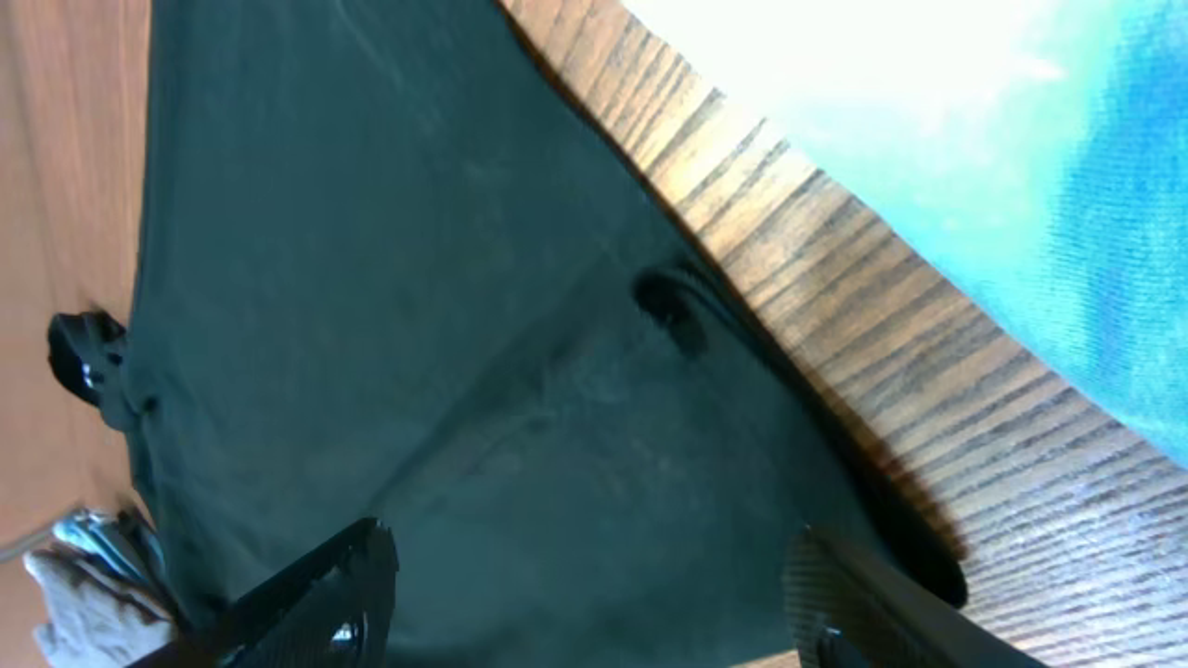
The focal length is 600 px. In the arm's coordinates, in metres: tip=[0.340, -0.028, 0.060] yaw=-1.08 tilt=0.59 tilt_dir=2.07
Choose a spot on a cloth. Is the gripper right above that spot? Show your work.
Cloth: at (988, 112)
Going straight down, the gripper lands at: (749, 376)
Error right in the picture ≈ 0.036 m
Error up in the picture ≈ 0.065 m
Picture right, in the arm's axes = (cos(yaw), sin(yaw)) = (cos(-1.08), sin(-1.08)) = (0.471, -0.882)
Picture up, in the arm's axes = (-sin(yaw), cos(yaw)) = (0.882, 0.471)
Move = error right * picture right + error up * picture up = 0.036 * (0.471, -0.882) + 0.065 * (0.882, 0.471) = (0.074, -0.001) m
New position = tip + move = (0.340, -0.028) + (0.074, -0.001) = (0.414, -0.029) m
Length of the move = sqrt(0.074^2 + (-0.001)^2) = 0.074 m
Lined up (within 0.02 m)? 0.074 >= 0.02, so no
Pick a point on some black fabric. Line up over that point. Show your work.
Black fabric: at (401, 364)
Going straight down, the gripper lands at: (749, 376)
Error right in the picture ≈ -0.138 m
Error up in the picture ≈ -0.040 m
Picture right, in the arm's axes = (cos(yaw), sin(yaw)) = (cos(-1.08), sin(-1.08)) = (0.471, -0.882)
Picture up, in the arm's axes = (-sin(yaw), cos(yaw)) = (0.882, 0.471)
Move = error right * picture right + error up * picture up = -0.138 * (0.471, -0.882) + (-0.040) * (0.882, 0.471) = (-0.100, 0.103) m
New position = tip + move = (0.340, -0.028) + (-0.100, 0.103) = (0.240, 0.075) m
Length of the move = sqrt((-0.100)^2 + 0.103^2) = 0.144 m
Already lined up (within 0.02 m)? 0.144 >= 0.02, so no
